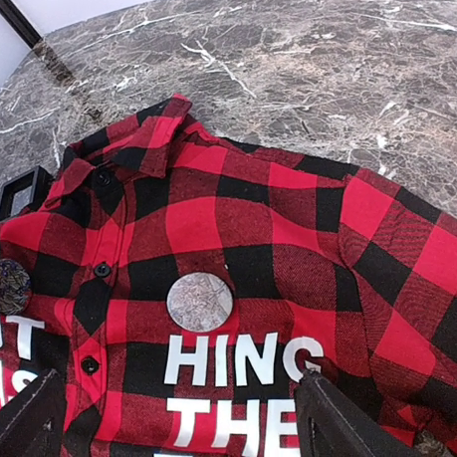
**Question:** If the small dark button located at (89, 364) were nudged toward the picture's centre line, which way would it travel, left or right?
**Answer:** right

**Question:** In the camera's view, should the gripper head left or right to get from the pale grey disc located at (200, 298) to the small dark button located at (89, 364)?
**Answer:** left

